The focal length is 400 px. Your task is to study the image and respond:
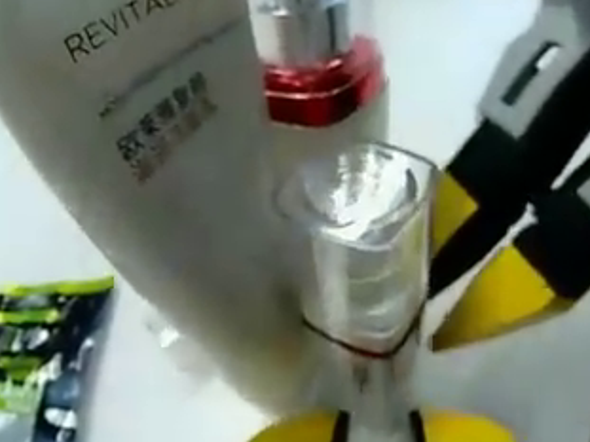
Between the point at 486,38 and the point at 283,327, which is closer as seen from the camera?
the point at 283,327

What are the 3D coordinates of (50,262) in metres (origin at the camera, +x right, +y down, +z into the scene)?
(-0.183, 0.028, 0.257)

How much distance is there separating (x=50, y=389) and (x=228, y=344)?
0.540 feet

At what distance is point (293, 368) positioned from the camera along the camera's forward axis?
0.115 metres

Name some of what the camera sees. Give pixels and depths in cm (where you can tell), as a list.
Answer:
- foil sachet [33, 408]
- red collar [323, 92]: 9.3 cm
- small clear bottle [359, 249]
- white tube [128, 95]: 5.5 cm

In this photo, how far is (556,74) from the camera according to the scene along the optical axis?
92 millimetres

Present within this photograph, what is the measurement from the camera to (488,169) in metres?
0.108

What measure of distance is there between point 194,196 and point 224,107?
1.7 cm

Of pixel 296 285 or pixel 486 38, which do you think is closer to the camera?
pixel 296 285

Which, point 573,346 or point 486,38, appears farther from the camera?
point 486,38

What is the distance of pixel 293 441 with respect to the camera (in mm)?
88

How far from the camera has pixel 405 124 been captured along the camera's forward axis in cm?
30.1

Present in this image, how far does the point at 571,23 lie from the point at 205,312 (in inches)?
5.02

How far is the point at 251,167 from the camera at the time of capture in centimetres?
8.3

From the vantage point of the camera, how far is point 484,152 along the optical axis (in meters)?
0.110

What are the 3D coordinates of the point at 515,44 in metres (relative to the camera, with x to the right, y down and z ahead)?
(0.068, -0.059, 0.107)

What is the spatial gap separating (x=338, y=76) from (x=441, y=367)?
0.134 m

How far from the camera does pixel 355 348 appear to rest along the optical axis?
92 millimetres
